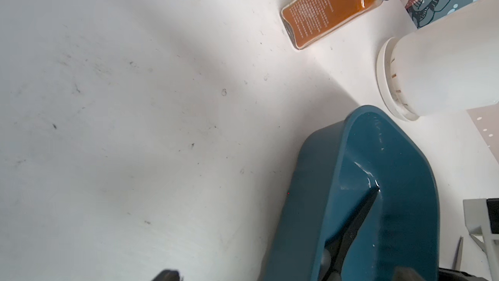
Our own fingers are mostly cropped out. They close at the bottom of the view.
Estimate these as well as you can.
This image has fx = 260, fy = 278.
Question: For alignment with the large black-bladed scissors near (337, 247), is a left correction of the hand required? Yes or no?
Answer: no

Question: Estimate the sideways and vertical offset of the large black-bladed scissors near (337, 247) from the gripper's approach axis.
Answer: right: 4.6 centimetres; down: 11.3 centimetres

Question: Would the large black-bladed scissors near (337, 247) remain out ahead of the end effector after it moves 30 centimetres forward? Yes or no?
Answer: no

